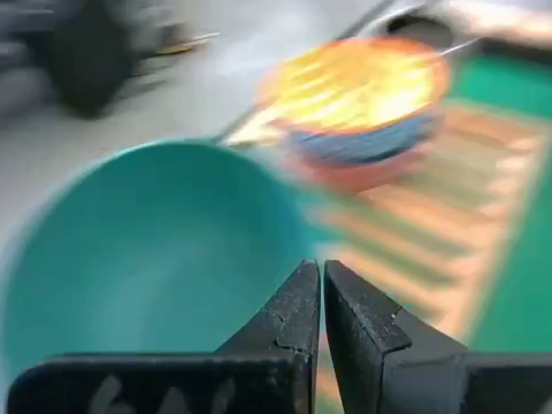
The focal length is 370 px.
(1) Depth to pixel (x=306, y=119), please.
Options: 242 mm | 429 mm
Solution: 242 mm
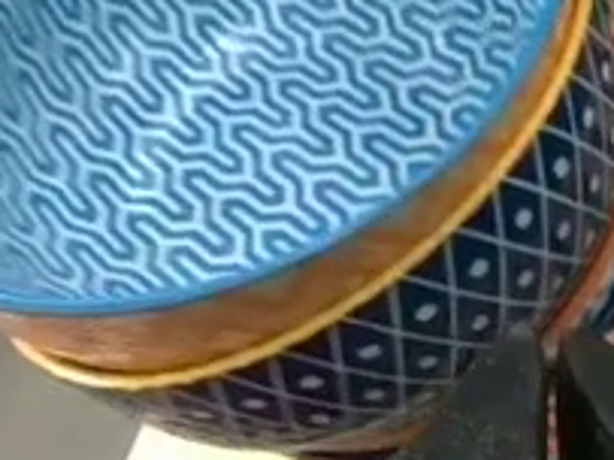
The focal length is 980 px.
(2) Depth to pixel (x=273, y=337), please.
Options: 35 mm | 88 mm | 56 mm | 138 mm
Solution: 138 mm
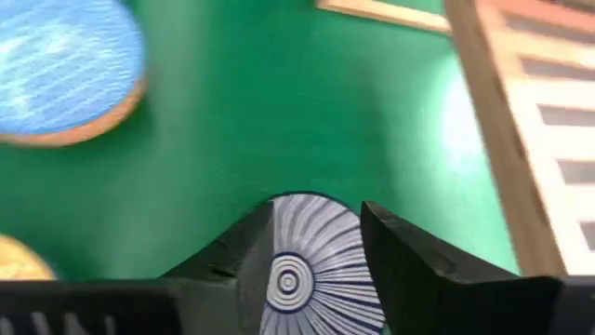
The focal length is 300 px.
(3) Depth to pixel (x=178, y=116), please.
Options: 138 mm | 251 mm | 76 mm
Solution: 251 mm
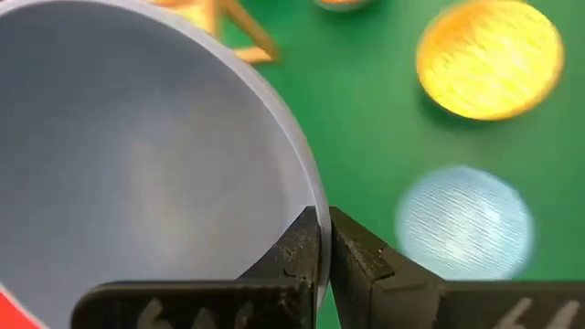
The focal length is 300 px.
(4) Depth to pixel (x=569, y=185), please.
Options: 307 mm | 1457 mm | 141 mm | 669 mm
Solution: 307 mm
